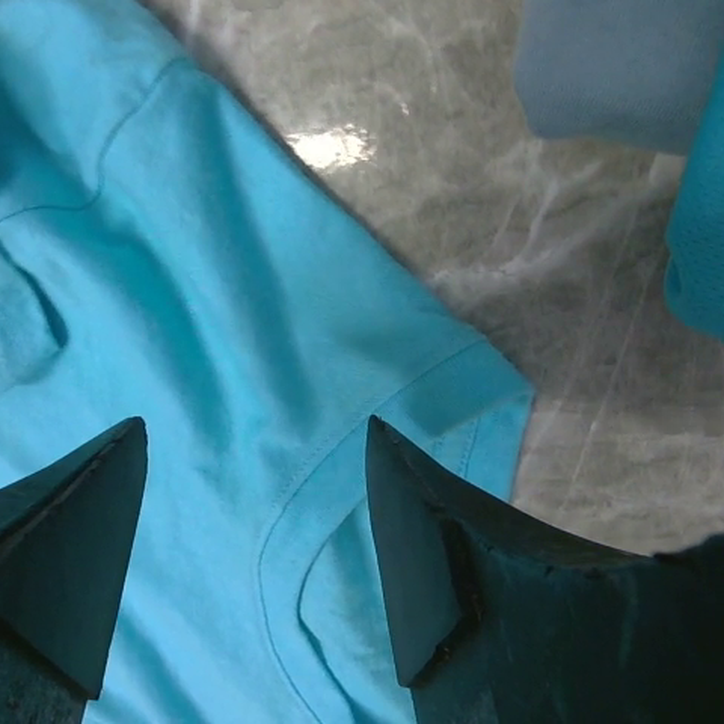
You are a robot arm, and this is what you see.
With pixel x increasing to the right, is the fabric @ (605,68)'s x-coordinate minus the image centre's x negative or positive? positive
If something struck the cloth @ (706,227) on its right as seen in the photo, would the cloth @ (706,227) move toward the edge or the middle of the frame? the middle
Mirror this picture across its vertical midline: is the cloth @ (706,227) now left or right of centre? left
